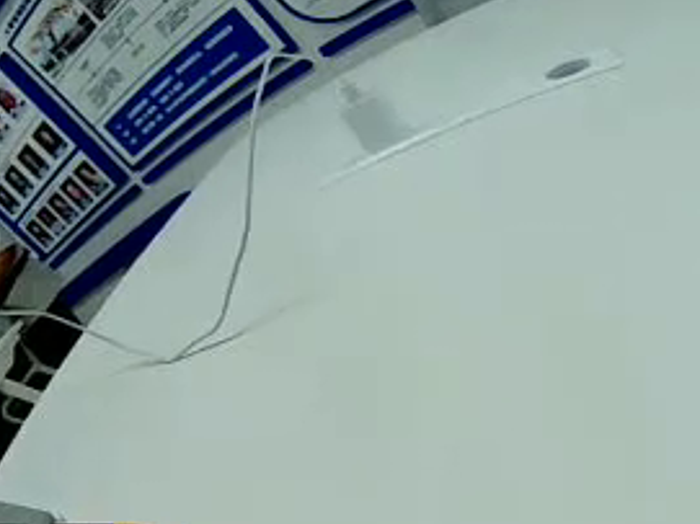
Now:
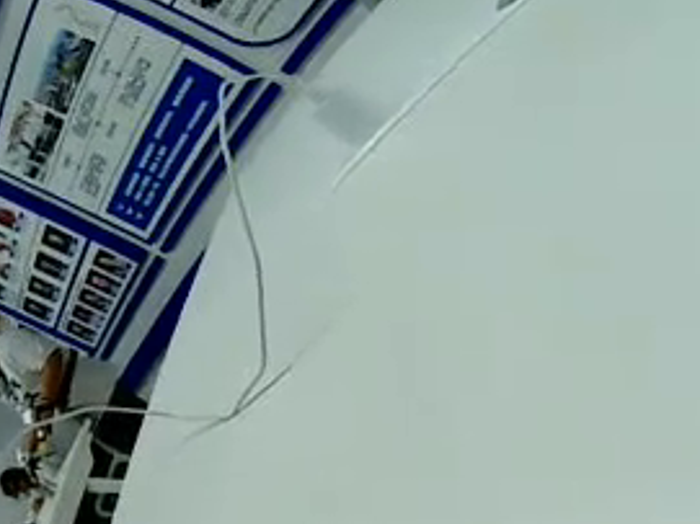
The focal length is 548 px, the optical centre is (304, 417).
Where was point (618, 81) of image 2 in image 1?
[631, 184]
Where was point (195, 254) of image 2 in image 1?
[173, 194]
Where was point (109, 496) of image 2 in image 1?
[19, 403]
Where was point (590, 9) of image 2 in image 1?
[632, 110]
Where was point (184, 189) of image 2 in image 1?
[185, 129]
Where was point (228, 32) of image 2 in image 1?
out of view
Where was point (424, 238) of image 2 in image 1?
[407, 258]
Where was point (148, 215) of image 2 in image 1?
[142, 143]
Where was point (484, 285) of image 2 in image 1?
[448, 317]
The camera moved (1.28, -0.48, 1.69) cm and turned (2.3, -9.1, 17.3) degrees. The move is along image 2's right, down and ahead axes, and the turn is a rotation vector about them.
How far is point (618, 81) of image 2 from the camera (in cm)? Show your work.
Match in image 1: (631, 184)
Lens distortion: too large to triangulate
Depth by eye ≈ 17.3 cm
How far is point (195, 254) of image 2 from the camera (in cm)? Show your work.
Match in image 1: (173, 194)
Lens distortion: too large to triangulate
Depth by eye ≈ 277.6 cm
